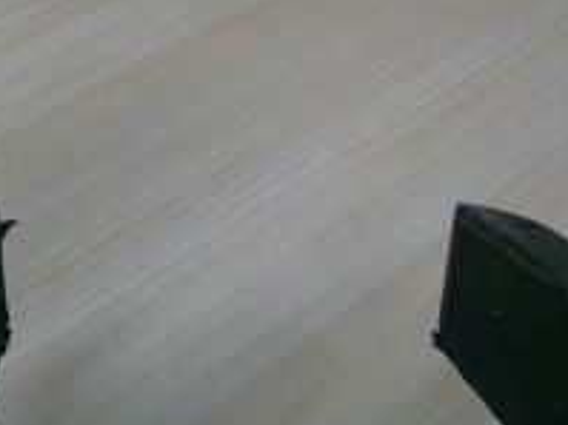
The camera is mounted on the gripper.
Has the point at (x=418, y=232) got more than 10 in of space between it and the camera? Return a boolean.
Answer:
false
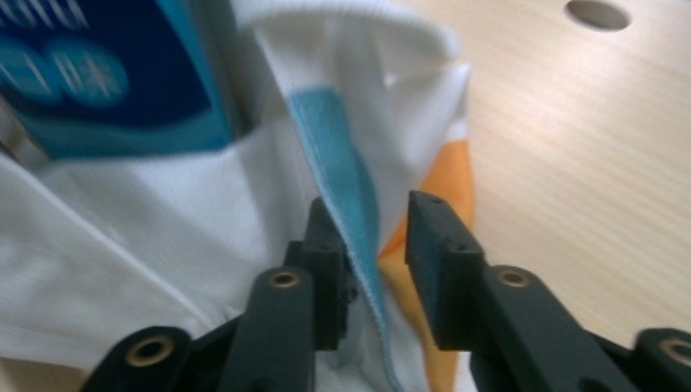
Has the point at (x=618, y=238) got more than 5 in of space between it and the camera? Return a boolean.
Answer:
true
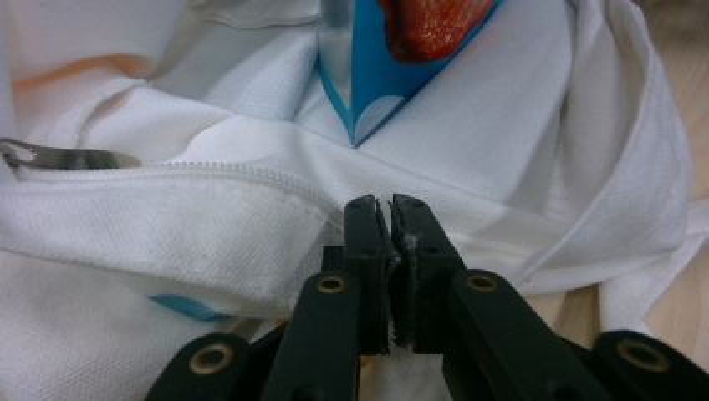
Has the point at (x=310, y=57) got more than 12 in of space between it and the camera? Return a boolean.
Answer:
false
